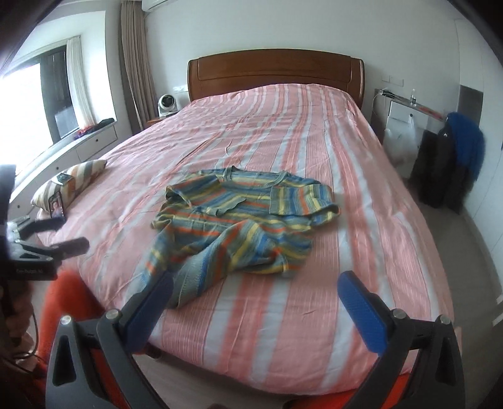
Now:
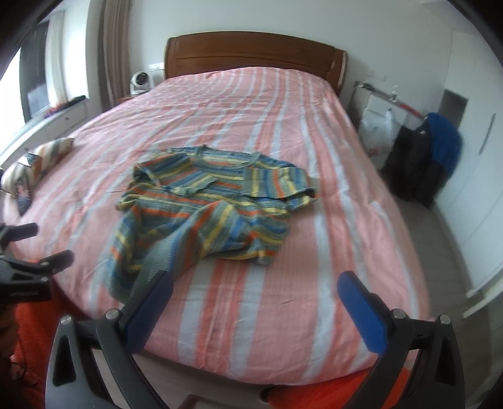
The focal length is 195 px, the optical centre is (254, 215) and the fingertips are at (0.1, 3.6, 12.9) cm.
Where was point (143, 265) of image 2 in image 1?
[176, 278]
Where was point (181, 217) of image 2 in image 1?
[212, 235]
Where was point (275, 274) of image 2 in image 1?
[299, 287]
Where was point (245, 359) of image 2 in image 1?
[266, 365]
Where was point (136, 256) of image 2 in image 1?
[170, 270]
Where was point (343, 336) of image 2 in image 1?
[361, 346]
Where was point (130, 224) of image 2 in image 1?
[164, 242]
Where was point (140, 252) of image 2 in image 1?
[174, 266]
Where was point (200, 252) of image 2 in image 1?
[228, 267]
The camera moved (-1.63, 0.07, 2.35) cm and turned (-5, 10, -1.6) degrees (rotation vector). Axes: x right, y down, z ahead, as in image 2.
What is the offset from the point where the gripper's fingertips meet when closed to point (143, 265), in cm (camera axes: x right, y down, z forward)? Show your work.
In image 1: (176, 278)
Lens distortion: too large to triangulate
Estimated depth ≈ 25.2 cm
Right of the camera ≈ -16.8 cm
Down from the camera ≈ 7.6 cm
From the fingertips = (right, down, depth) - fingertips = (-16.8, 7.6, 25.2) - (0.1, 3.6, 12.9) = (-16.9, 4.0, 12.3) cm
Between the fingers? no
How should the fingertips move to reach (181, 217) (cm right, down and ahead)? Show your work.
In image 1: (212, 235)
Lens distortion: small
Corrected for the turn = (212, 235) rotated by (5, -10, 1.6) degrees = (175, 217)
Parallax in x = 175 - 181 = -6 px, too small to triangulate
Estimated depth ≈ 31.1 cm
Right of the camera ≈ -12.2 cm
Down from the camera ≈ 0.4 cm
From the fingertips = (right, down, depth) - fingertips = (-12.2, 0.4, 31.1) - (0.1, 3.6, 12.9) = (-12.3, -3.2, 18.2) cm
Between the fingers? no
